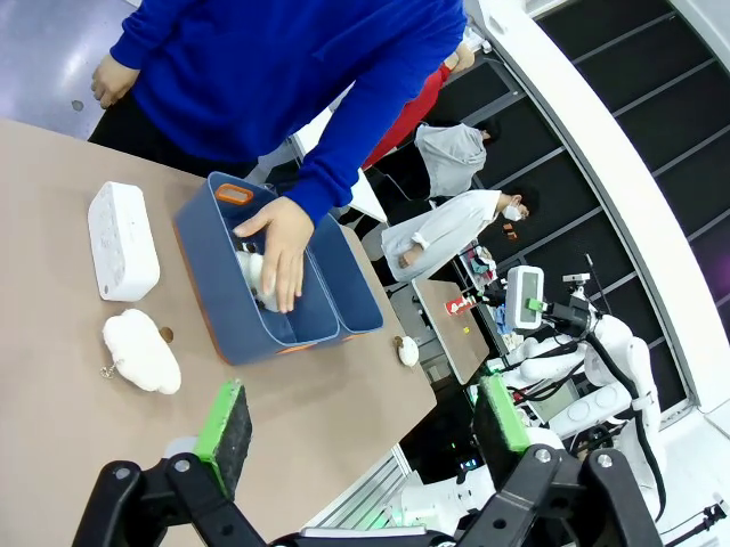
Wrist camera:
Estimate the depth separation of the baskets at (253, 332) relative to the standing clock at (122, 238). Roughly is fine. 11 cm
Pixel (342, 266) is how far from the camera? Roughly is fine. 89 cm
what is distance between the baskets at (253, 332) and the standing clock at (122, 238)
Roughly is fine. 20 cm
Next: pixel (228, 451) or pixel (83, 414), which is closer to the camera? pixel (228, 451)
Compared to pixel (365, 64), how much farther from the lens is pixel (599, 229)? Roughly is fine. 281 cm
If you stretched a string from pixel (342, 266) straight to pixel (365, 64), how long would it be? Roughly is fine. 42 cm
